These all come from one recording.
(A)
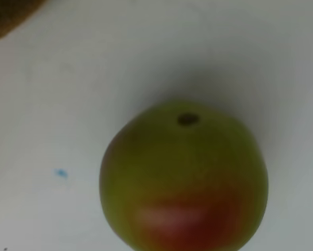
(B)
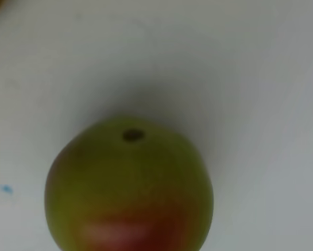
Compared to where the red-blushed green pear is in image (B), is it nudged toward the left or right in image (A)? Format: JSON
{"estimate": "right"}
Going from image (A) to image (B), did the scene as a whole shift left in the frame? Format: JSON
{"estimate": "yes"}
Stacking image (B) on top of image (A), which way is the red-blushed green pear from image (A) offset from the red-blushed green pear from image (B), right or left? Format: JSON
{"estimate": "right"}
